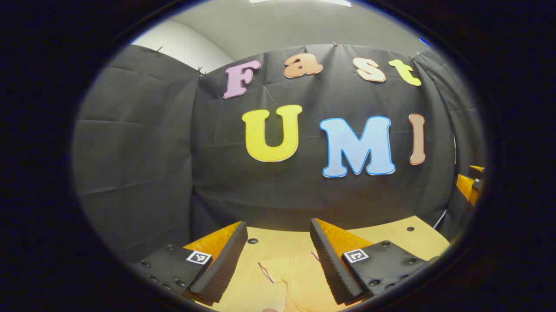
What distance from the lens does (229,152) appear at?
829 mm

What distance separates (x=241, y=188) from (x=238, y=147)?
28.4cm

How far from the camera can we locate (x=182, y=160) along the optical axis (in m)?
0.87

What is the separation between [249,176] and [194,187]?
482mm

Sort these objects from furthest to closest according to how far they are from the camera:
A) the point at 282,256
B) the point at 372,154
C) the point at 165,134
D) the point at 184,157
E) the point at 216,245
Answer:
the point at 184,157 > the point at 165,134 > the point at 372,154 > the point at 282,256 > the point at 216,245

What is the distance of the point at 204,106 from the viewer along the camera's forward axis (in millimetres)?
923

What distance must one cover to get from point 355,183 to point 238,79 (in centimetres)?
114.2

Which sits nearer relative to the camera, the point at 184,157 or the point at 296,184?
the point at 296,184

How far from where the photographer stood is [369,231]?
1.875ft

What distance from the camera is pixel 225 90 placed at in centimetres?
90.1

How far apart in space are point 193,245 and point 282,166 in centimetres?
67.2

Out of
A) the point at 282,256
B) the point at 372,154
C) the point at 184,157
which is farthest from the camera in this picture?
the point at 184,157

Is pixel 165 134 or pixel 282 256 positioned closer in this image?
pixel 282 256

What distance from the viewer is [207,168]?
2.821 ft

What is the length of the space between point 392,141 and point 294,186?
24.69 inches

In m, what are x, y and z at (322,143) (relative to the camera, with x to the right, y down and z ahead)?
(0.234, -0.094, 0.702)

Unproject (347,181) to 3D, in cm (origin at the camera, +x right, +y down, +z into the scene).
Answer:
(36.1, 13.4, 65.8)

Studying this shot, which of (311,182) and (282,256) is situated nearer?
(282,256)

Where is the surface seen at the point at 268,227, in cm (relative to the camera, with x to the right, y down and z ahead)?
(-6.3, 48.1, 75.4)

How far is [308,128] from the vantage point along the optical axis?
2.381 ft

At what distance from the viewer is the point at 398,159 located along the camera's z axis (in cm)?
56.5

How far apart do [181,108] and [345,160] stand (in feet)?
4.06

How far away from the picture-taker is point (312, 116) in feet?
2.37
